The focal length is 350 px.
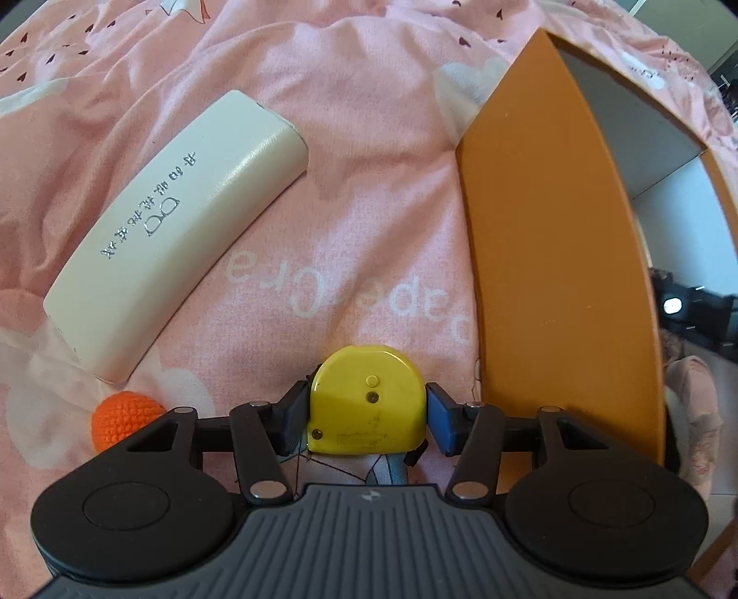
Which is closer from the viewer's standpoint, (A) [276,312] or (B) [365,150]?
(A) [276,312]

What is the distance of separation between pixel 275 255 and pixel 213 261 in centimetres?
3.1

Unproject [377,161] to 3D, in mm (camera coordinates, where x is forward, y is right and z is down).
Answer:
(184, 4, -84)

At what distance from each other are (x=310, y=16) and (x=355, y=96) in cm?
11.8

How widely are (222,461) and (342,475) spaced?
0.191ft

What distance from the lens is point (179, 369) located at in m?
0.140

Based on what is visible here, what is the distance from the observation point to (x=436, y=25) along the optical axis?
0.207 metres

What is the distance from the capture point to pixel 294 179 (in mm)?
171

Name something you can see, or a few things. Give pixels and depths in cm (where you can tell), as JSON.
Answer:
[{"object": "white glasses case", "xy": [177, 230]}, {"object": "orange storage box", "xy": [554, 254], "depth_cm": 12.7}, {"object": "pink bedsheet", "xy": [369, 184], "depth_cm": 18.2}, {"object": "orange crochet ball", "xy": [122, 421], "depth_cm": 10.9}, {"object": "yellow tape measure", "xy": [366, 405], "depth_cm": 13.6}]

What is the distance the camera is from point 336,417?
0.136m

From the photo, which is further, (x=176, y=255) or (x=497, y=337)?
(x=497, y=337)

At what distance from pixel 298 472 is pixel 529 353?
0.390ft

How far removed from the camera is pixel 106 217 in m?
0.127

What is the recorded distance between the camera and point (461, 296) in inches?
7.14

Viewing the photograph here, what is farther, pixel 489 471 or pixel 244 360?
pixel 244 360

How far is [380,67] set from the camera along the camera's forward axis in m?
0.183

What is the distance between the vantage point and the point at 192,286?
0.491ft

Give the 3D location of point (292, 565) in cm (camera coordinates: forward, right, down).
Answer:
(4.1, -1.2, 4.0)
